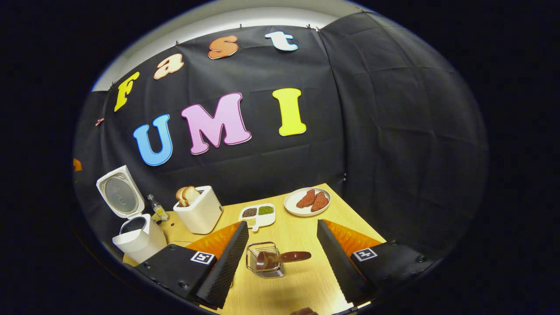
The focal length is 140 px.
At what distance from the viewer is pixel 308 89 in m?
0.732

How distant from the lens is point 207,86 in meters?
0.593

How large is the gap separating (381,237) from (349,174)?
63.0 cm

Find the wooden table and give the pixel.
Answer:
(306, 279)

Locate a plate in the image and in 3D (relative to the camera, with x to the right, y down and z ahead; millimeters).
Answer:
(308, 202), at (111, 190, 537)

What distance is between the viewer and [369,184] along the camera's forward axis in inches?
28.43

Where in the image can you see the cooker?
[137,238]

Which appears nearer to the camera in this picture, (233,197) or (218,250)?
(218,250)

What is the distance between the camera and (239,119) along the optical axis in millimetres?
684

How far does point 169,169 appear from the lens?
0.641 meters

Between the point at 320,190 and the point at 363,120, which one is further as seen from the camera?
the point at 363,120

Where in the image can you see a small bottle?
[156, 208]

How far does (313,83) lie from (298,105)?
8.33 inches

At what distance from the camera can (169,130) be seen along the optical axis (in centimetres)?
59.4

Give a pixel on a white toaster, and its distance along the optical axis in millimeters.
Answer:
(198,214), 431 millimeters

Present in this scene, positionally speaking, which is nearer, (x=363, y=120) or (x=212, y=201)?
(x=212, y=201)

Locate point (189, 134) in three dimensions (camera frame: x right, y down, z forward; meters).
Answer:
(-0.500, -0.166, 0.635)

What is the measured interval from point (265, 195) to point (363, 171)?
62.2 centimetres

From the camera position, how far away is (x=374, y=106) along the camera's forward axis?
59.4 centimetres

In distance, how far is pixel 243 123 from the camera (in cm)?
69.2

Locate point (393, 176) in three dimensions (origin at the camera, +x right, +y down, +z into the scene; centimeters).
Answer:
(60.6, 9.3, 57.2)

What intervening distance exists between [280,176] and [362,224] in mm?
534

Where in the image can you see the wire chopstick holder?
[262,264]
